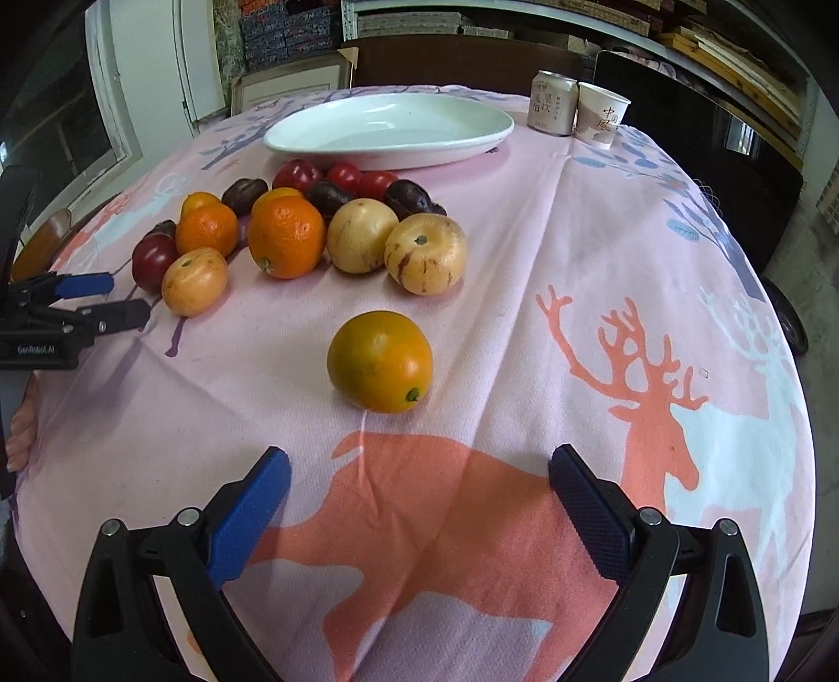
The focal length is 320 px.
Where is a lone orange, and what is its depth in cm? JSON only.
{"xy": [380, 360], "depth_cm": 10.3}
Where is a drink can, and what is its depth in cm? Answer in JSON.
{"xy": [554, 103], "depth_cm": 29.2}
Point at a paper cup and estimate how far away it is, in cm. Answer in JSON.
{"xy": [601, 119], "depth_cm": 27.7}
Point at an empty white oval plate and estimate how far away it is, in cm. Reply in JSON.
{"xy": [388, 131], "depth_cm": 29.4}
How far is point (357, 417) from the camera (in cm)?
12.3
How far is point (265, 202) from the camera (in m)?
0.167
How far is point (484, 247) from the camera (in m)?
0.180
